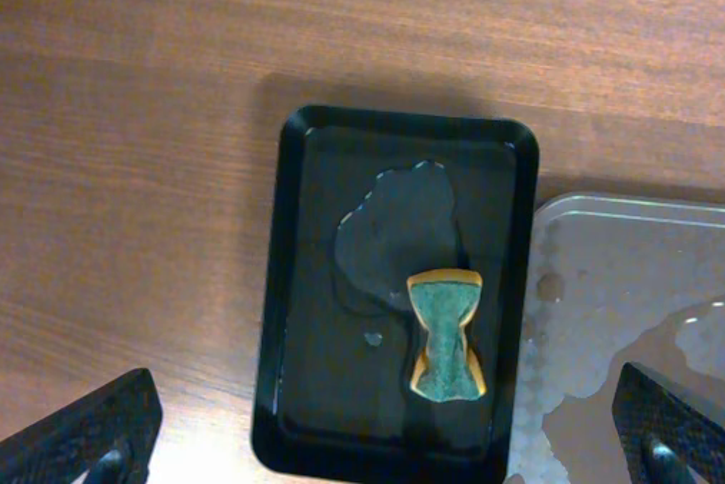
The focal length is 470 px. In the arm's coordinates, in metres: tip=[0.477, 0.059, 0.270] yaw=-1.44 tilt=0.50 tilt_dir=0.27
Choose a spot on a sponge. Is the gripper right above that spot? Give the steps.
Sponge: at (444, 289)
Going straight down, the gripper lands at: (415, 287)
Gap right in the image ≈ 0.020 m
Gap up in the image ≈ -0.001 m
Image right, in the arm's axes = (cos(yaw), sin(yaw)) = (cos(-1.44), sin(-1.44)) = (0.130, -0.991)
Image up, in the arm's axes = (-sin(yaw), cos(yaw)) = (0.991, 0.130)
Move = gap right * image right + gap up * image up = 0.020 * (0.130, -0.991) + (-0.001) * (0.991, 0.130) = (0.002, -0.020) m
Target = tip + move = (0.477, 0.059) + (0.002, -0.020) = (0.479, 0.039) m
Distance to move = sqrt(0.002^2 + (-0.020)^2) = 0.02010 m
Lined up (within 0.02 m)? 0.02010 >= 0.02, so no
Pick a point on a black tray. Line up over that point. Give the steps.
Black tray: at (346, 427)
Going straight down, the gripper lands at: (415, 287)
Gap right in the image ≈ -0.055 m
Gap up in the image ≈ -0.115 m
Image right, in the arm's axes = (cos(yaw), sin(yaw)) = (cos(-1.44), sin(-1.44)) = (0.130, -0.991)
Image up, in the arm's axes = (-sin(yaw), cos(yaw)) = (0.991, 0.130)
Move = gap right * image right + gap up * image up = -0.055 * (0.130, -0.991) + (-0.115) * (0.991, 0.130) = (-0.121, 0.040) m
Target = tip + move = (0.477, 0.059) + (-0.121, 0.040) = (0.356, 0.099) m
Distance to move = sqrt((-0.121)^2 + 0.040^2) = 0.127 m
Lined up already (within 0.02 m)? 0.127 >= 0.02, so no
